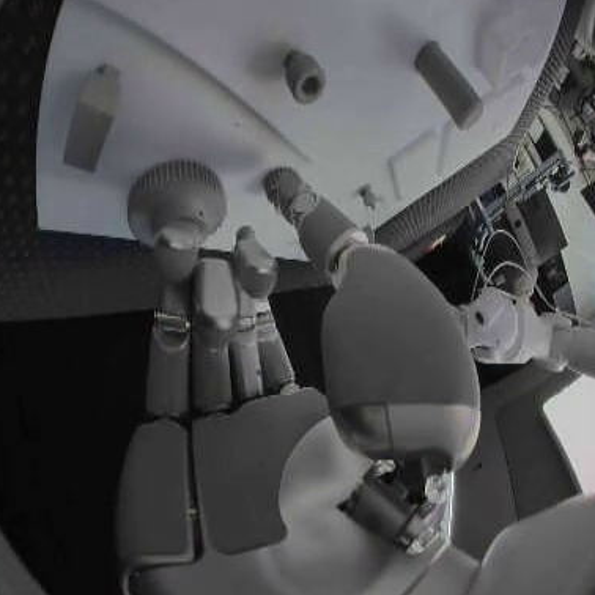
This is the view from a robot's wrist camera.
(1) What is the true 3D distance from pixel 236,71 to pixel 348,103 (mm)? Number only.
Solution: 59
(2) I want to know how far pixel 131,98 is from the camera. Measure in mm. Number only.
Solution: 52
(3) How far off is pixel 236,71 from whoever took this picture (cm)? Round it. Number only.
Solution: 5
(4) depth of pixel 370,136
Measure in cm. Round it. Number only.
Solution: 12
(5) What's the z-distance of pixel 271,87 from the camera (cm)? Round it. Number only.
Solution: 7
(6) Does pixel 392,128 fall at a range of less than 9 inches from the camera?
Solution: Yes
